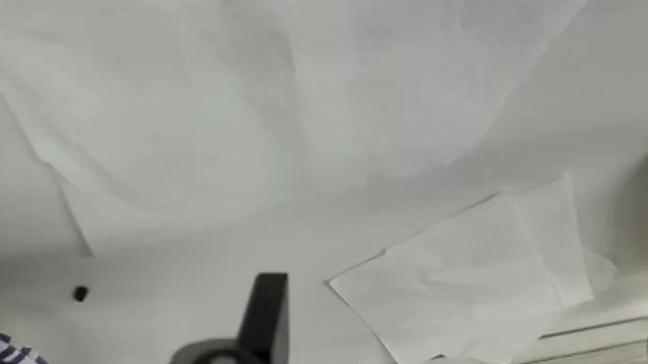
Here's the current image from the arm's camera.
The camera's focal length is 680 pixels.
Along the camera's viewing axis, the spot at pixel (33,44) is thirty centimetres out.
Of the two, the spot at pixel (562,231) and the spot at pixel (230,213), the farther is the spot at pixel (562,231).
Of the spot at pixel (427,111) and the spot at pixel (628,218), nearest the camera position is the spot at pixel (427,111).
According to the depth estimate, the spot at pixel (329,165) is thirty-seven centimetres from the camera.
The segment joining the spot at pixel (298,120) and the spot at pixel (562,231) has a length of twenty-one centimetres.
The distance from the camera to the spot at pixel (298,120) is thirty-five centimetres.
